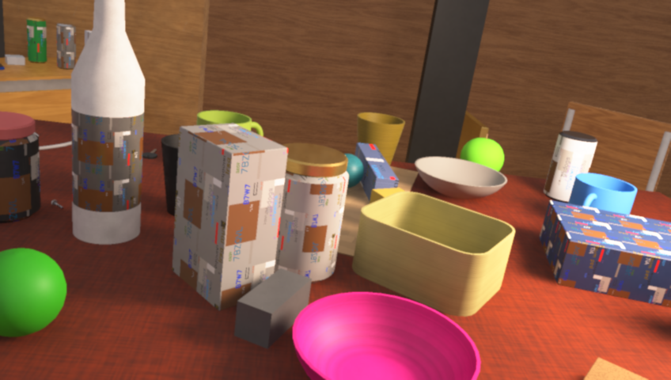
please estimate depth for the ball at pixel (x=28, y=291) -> Somewhere near 0.469 m.
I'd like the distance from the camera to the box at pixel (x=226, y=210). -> 0.544 m, roughly.
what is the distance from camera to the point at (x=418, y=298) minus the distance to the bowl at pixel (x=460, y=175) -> Approximately -0.446 m.
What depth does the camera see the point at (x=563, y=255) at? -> Roughly 0.738 m from the viewpoint.
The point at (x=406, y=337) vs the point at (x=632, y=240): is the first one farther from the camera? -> No.
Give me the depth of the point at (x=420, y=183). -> 1.065 m.
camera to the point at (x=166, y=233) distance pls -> The depth is 0.727 m.
